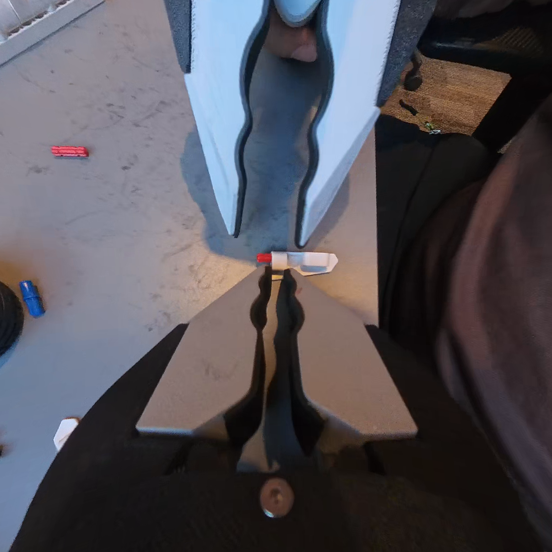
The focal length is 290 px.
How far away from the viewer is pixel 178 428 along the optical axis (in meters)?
0.062

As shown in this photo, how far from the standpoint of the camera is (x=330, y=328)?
9.2 centimetres

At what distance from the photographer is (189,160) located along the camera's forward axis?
169 millimetres

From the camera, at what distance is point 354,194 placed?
182mm

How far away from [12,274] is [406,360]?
16.9cm

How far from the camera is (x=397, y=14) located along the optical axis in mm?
105

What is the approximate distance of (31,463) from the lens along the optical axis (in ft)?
0.367

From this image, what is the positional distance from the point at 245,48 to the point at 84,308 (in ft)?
0.416

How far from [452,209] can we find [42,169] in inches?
11.68

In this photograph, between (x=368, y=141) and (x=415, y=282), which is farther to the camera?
(x=415, y=282)

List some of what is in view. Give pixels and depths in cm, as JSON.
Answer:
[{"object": "counter", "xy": [104, 215], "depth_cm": 15.0}, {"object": "loose red pin", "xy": [70, 151], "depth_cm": 15.4}, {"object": "white beam assembly", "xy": [19, 19], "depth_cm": 16.3}, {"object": "blue pin", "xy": [32, 298], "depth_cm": 12.8}]

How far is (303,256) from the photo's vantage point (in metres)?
0.157

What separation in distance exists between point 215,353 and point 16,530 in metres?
0.114

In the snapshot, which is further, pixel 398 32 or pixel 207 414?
pixel 398 32

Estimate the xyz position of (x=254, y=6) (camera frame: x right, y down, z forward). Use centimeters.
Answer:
(-0.7, -9.1, 10.5)

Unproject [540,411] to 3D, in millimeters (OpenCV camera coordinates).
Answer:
(151, 78, 155)

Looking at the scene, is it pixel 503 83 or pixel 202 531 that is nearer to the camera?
pixel 202 531

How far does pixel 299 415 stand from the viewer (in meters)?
0.072
